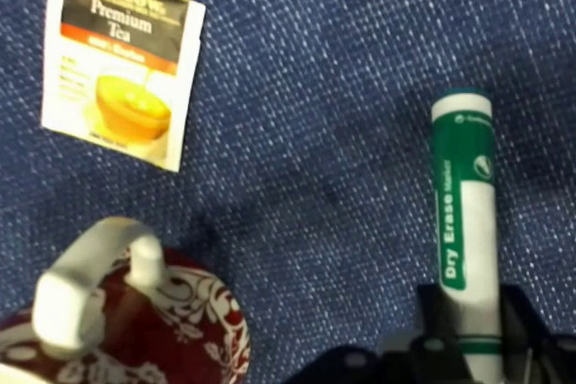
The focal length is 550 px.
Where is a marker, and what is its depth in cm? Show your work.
Location: (461, 112)
Endpoints: (438, 247), (496, 244)
Size in the image = √((496 − 438)² + (247 − 244)²) = 58 px
True size ≈ 1.7 cm
Distance = focal length × true size ÷ size in the image = 550 × 1.7 ÷ 58 = 16.1 cm
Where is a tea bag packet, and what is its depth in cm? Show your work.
Location: (122, 34)
Endpoints: (43, 59), (191, 85)
Size in the image = √((191 − 43)² + (85 − 59)²) = 150 px
True size ≈ 5.9 cm
Distance = focal length × true size ÷ size in the image = 550 × 5.9 ÷ 150 = 21.6 cm
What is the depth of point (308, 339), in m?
0.246
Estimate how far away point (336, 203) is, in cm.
21.9
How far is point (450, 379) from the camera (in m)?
0.108
